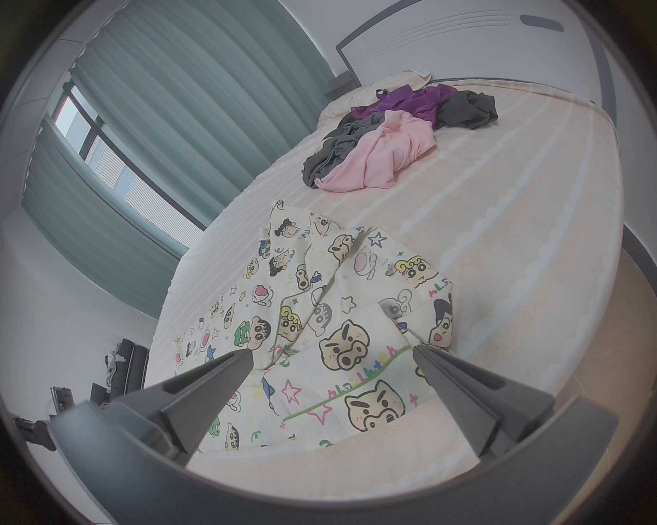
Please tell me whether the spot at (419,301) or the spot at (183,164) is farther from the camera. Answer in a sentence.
Of the two, the spot at (419,301) and the spot at (183,164), the farther is the spot at (183,164).
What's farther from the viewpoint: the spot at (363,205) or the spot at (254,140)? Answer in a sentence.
Comparing the spot at (363,205) with the spot at (254,140), the object at greater depth is the spot at (254,140).
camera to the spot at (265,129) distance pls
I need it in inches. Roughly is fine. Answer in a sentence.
The distance between the lens and the spot at (265,129) is 49 inches.
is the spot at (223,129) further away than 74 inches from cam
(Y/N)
N
